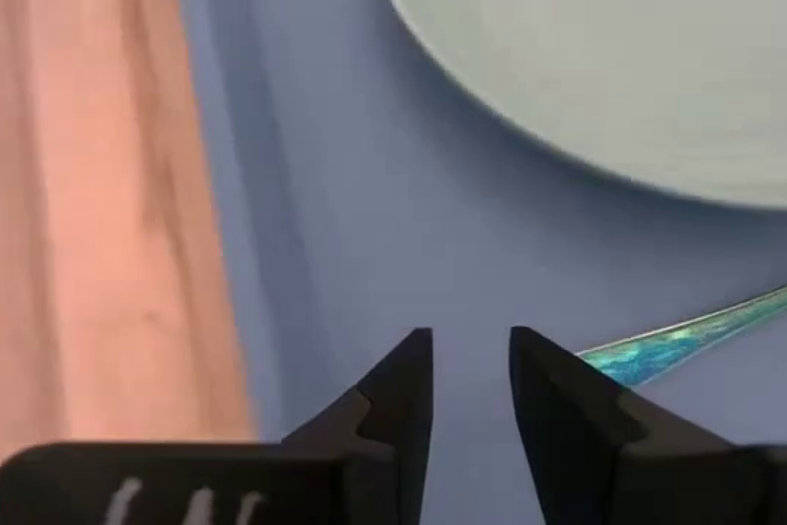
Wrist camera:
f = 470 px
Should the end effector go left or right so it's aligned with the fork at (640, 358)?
right
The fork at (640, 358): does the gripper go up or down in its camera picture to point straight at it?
down
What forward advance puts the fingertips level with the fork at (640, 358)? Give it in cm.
about 2.9 cm
